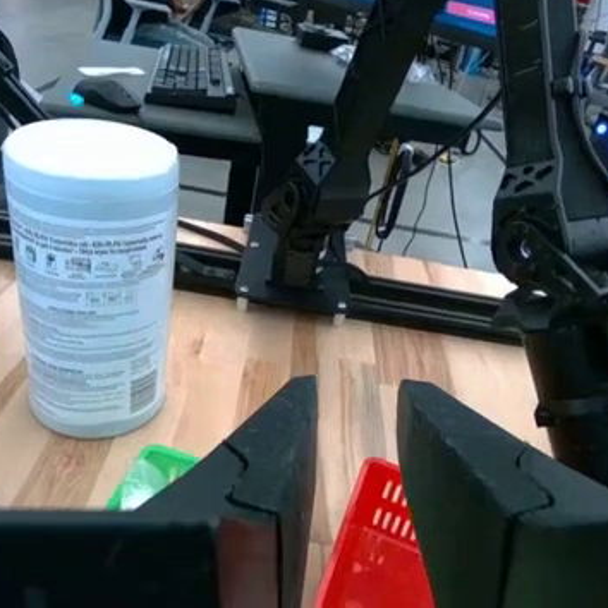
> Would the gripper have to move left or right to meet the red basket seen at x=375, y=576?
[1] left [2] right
2
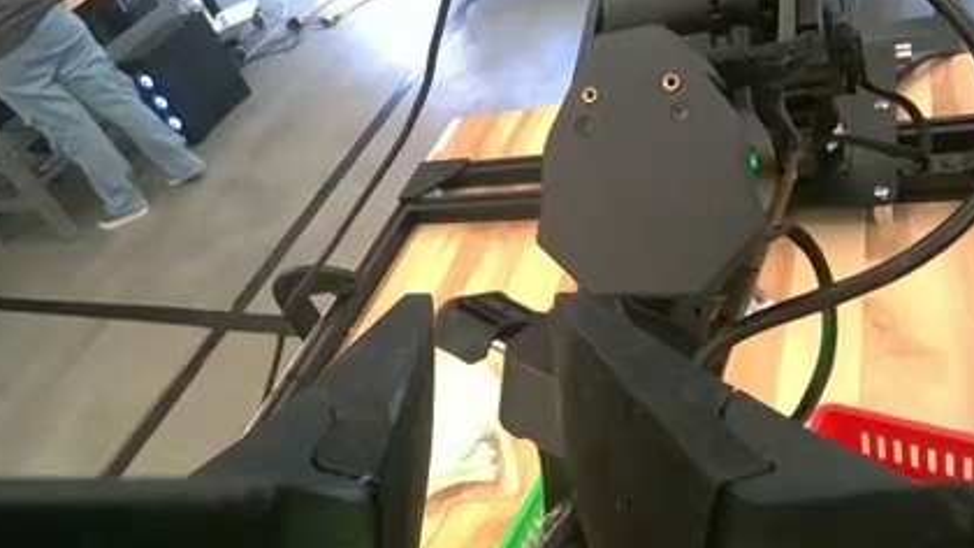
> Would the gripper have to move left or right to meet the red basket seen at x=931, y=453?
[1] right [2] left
1
